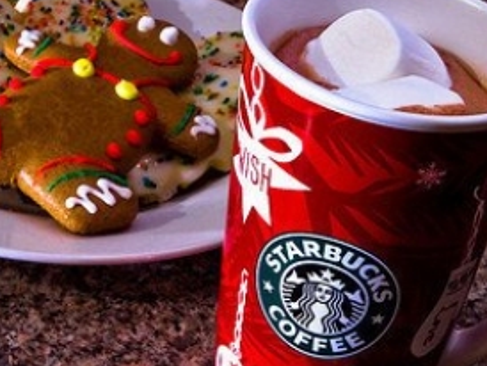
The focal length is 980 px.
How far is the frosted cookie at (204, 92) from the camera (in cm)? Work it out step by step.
Edges: (237, 30), (146, 207)
Actual size ≈ 15.1 cm
Size in pixels = √((237 - 146)² + (207 - 30)²) = 199 px
Distance = focal length × actual size / size in pixels = 980 × 15.1 / 199 = 74.4 cm
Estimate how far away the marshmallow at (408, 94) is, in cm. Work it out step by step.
Edges: (342, 96), (451, 89)
Actual size ≈ 4.5 cm
Size in pixels = √((451 - 342)² + (96 - 89)²) = 109 px
Distance = focal length × actual size / size in pixels = 980 × 4.5 / 109 = 40.5 cm
